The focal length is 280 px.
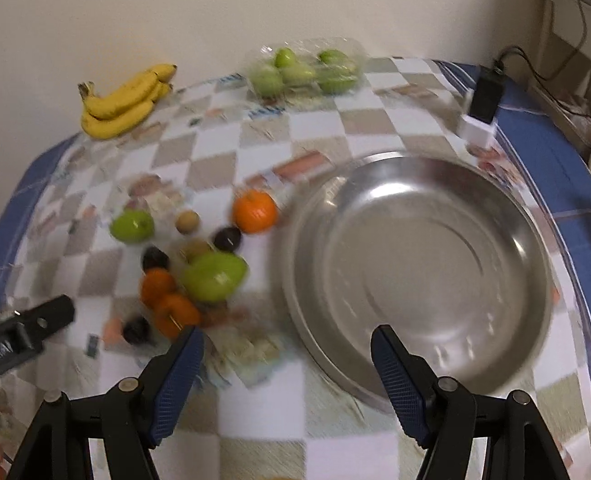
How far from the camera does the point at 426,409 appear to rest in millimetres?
62

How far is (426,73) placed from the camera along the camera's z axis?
39.9 centimetres

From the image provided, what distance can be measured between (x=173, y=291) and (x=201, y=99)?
0.371 meters

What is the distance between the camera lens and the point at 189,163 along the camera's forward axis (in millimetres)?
336

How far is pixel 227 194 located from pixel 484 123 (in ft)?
1.091

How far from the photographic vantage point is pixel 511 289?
194 mm

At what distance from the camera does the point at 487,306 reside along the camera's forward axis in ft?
0.636

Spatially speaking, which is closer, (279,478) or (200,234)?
(279,478)

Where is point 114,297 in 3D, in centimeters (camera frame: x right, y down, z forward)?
(-19.2, 5.9, 24.7)

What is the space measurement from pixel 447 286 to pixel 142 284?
0.266 metres

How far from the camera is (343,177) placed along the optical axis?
24.8cm

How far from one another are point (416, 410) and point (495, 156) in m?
0.350

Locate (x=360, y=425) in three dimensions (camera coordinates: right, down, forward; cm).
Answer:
(4.8, 13.2, 16.4)

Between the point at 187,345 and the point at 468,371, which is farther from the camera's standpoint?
the point at 468,371

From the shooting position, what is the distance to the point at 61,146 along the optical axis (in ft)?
1.639

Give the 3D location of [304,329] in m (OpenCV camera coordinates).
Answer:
(0.006, 0.059, 0.177)

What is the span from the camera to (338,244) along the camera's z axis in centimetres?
24.2

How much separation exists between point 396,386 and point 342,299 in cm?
13.5

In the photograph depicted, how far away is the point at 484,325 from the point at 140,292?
0.982ft

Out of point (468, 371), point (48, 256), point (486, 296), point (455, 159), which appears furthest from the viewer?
point (48, 256)

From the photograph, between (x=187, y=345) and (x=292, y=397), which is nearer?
(x=187, y=345)

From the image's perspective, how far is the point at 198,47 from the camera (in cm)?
42.0

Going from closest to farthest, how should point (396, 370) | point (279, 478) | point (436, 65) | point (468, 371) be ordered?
1. point (396, 370)
2. point (279, 478)
3. point (468, 371)
4. point (436, 65)
